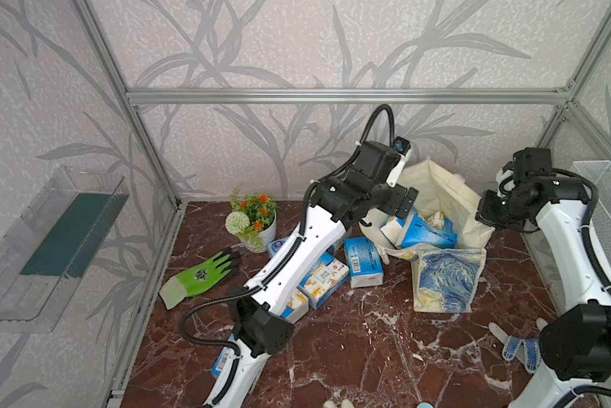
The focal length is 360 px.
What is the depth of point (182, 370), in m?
0.86
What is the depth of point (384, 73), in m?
0.94
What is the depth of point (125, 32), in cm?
84.8
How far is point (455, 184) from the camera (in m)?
0.89
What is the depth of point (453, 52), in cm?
90.1
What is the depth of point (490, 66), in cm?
92.9
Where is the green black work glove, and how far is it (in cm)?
(225, 268), 103.2 cm
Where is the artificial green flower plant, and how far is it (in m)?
(248, 216), 0.989 m
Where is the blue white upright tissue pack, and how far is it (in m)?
(364, 260), 0.978 m
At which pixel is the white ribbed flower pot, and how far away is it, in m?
(258, 243), 0.967 m
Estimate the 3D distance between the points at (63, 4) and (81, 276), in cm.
58.7
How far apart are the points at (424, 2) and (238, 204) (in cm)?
67.8
